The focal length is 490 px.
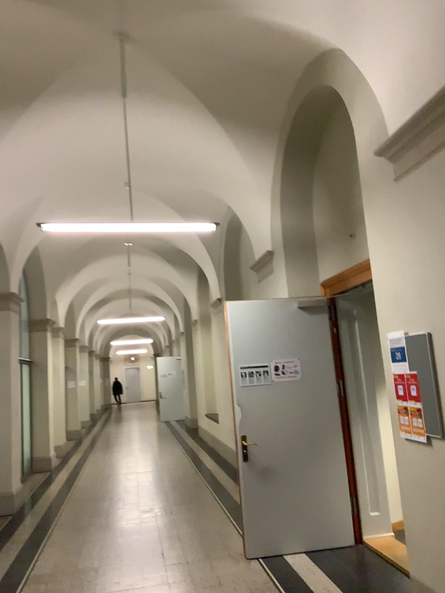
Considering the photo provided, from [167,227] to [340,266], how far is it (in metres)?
1.65

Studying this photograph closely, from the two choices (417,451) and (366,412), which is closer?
(417,451)

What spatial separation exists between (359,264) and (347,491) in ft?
7.07

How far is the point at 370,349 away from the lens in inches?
196

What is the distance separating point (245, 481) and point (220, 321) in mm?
1502

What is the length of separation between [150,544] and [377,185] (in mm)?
3801

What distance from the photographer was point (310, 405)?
15.5 feet

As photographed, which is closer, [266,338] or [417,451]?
[417,451]

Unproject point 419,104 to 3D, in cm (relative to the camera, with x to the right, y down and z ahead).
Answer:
(111, -104, 276)

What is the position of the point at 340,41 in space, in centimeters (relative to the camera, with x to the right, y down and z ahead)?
(83, -174, 345)

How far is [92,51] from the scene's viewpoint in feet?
15.1

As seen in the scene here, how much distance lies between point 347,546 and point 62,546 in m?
2.66

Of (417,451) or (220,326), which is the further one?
(220,326)

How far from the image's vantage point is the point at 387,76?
3016 mm

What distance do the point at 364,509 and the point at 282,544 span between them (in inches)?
33.7

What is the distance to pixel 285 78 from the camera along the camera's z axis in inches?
185

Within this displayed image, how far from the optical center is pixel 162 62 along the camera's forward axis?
16.0 ft

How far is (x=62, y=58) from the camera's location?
15.2ft

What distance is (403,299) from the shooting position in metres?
3.05

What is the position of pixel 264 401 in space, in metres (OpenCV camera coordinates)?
(0.41, 1.05, 4.68)

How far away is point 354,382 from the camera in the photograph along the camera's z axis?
4.87 meters
